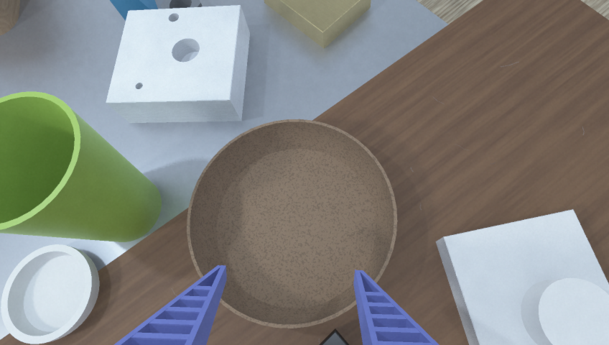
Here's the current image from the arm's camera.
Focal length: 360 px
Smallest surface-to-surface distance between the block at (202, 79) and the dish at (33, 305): 10.5 cm
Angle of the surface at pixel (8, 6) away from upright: 0 degrees
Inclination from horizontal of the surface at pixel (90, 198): 84 degrees
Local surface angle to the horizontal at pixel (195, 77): 0 degrees
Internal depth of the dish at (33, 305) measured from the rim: 1.1 cm
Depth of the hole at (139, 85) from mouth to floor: 0.5 cm
